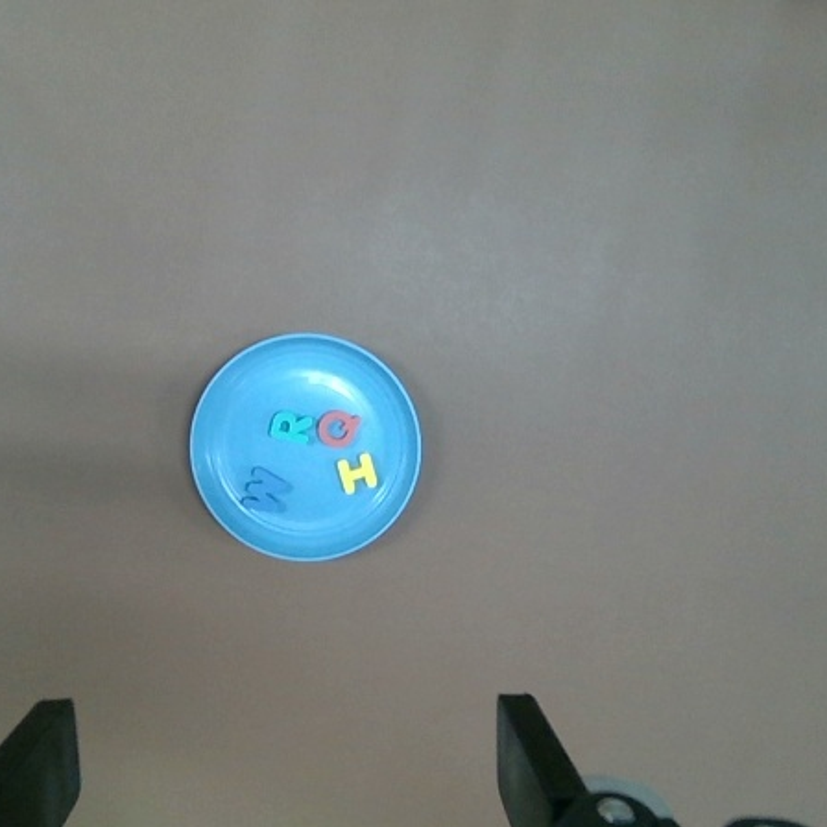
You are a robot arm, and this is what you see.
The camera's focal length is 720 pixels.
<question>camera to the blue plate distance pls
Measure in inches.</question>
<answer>Roughly 25.0 inches</answer>
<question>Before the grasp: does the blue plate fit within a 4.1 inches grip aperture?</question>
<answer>No</answer>
